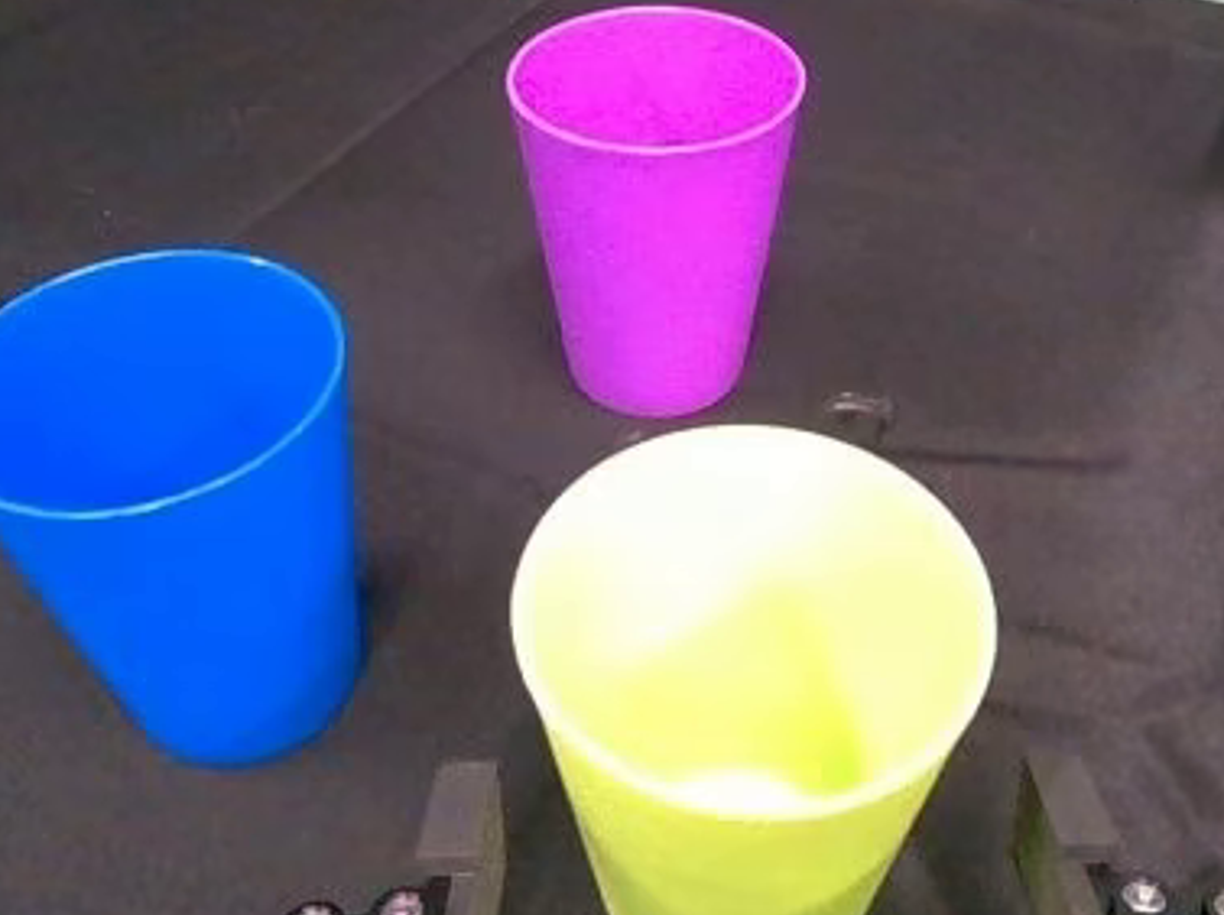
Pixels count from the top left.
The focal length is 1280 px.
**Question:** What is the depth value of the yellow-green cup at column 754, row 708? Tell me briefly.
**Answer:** Somewhere near 225 millimeters.

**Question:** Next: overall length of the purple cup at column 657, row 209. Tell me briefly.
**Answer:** Probably 94 millimeters.

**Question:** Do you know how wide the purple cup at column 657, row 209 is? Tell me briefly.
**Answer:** roughly 53 millimeters

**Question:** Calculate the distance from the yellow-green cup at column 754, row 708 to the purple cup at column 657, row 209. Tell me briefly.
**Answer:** ~101 millimeters

